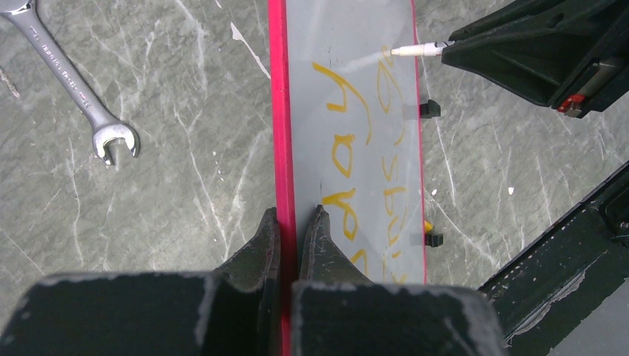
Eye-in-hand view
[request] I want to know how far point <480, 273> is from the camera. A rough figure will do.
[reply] 16 inches
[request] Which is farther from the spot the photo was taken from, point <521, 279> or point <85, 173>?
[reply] Point <521, 279>
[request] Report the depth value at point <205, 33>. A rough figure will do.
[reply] 14 inches
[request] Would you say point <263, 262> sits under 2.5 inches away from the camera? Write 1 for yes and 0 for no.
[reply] 0
